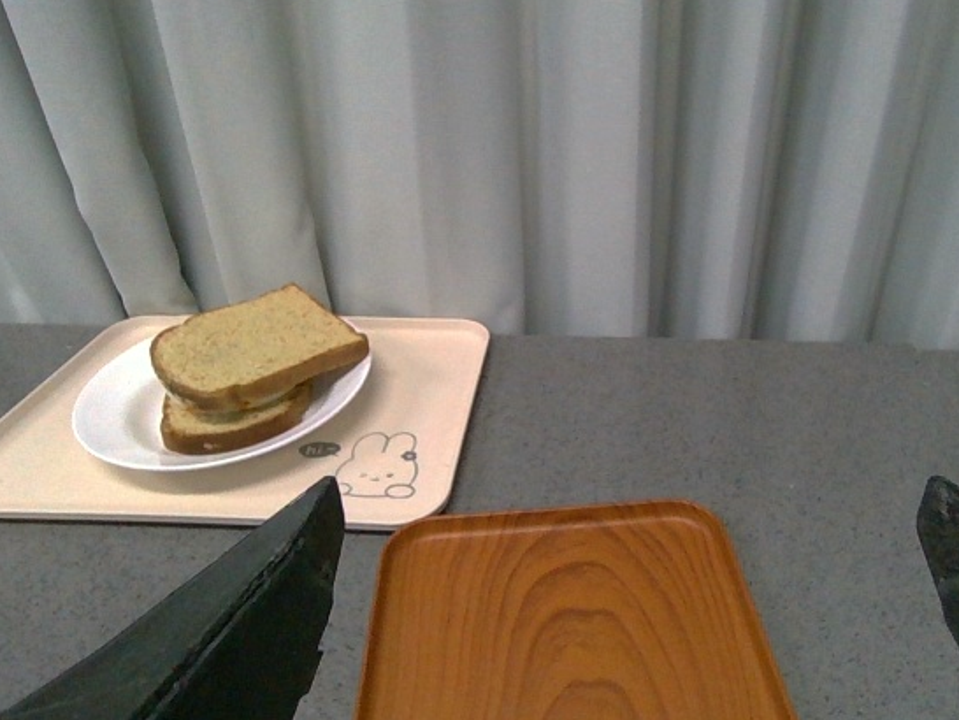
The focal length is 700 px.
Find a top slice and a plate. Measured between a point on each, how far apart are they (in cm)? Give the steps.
Top slice: at (239, 355), depth ≈ 52.1 cm
Plate: at (115, 420), depth ≈ 56.1 cm
Gap across the image ≈ 13.2 cm
Depth gap = 56.1 - 52.1 = 4.0 cm
Distance = √(gap across the image² + depth gap²) = √(13.2² + 4.0²) = 13.8 cm
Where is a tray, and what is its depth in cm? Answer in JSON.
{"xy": [580, 626], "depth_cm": 40.1}
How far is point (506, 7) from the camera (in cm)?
54.9
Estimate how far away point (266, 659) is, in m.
0.07
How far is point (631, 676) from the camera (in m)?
0.37
